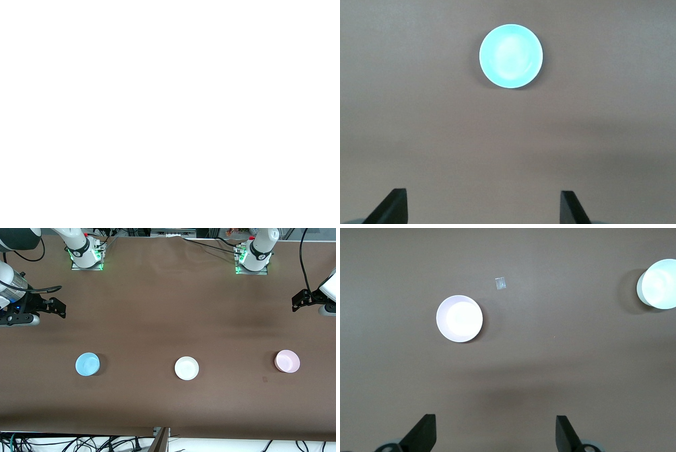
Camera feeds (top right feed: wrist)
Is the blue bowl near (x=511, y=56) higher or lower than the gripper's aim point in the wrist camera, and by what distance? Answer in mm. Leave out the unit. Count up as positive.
+107
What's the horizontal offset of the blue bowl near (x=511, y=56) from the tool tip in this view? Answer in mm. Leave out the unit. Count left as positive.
-32
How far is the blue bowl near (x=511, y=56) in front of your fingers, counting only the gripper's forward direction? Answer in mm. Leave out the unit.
383
